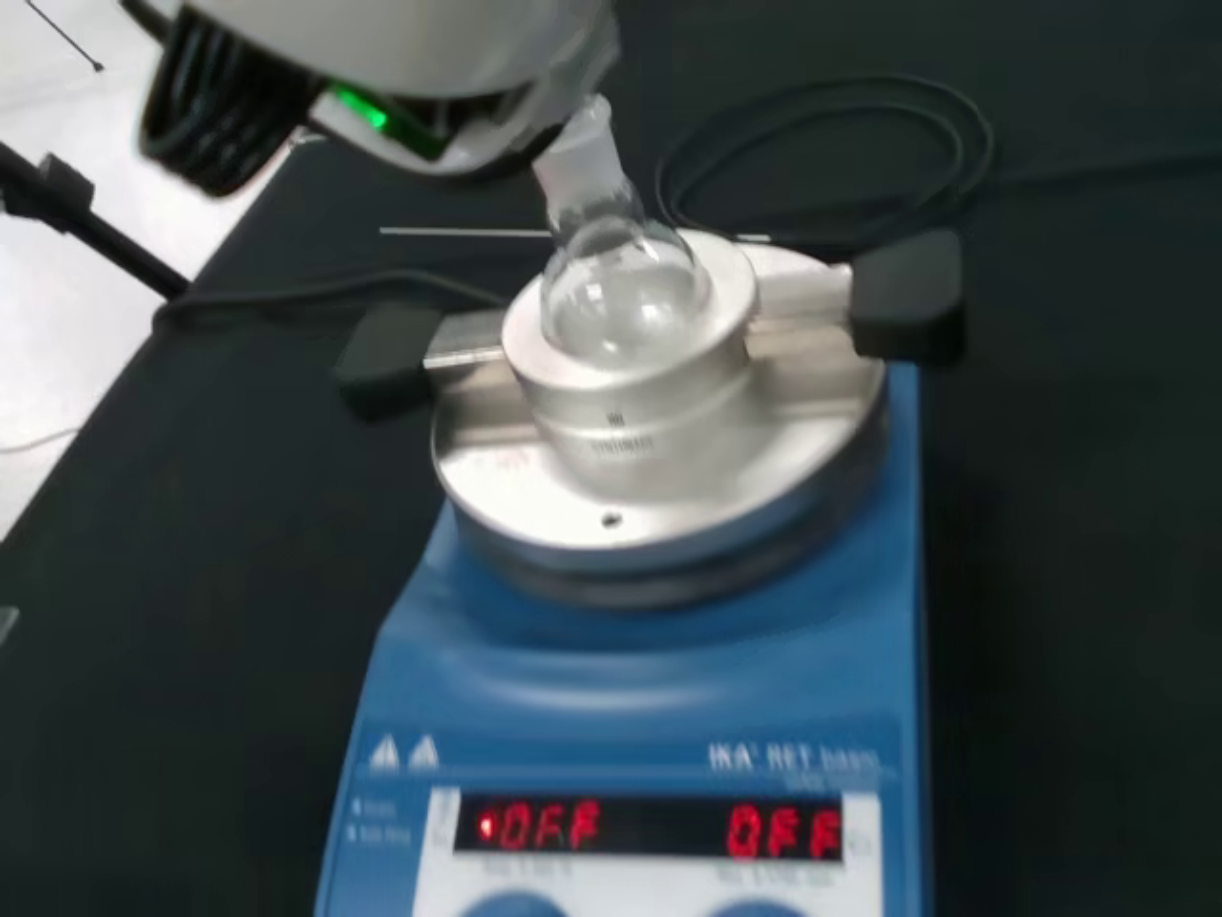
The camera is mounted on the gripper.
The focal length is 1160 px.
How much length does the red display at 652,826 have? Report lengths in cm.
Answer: 10.2 cm.
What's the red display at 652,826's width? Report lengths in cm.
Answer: 1.4 cm.
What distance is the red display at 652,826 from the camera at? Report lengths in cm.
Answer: 30.0 cm.
